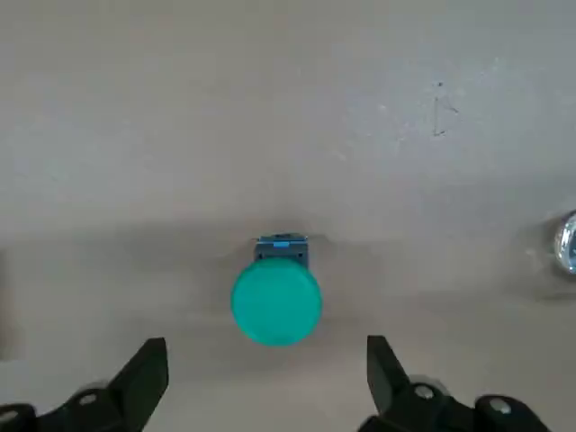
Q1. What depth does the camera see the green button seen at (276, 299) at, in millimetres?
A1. 148

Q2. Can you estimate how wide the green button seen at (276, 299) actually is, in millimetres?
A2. 39

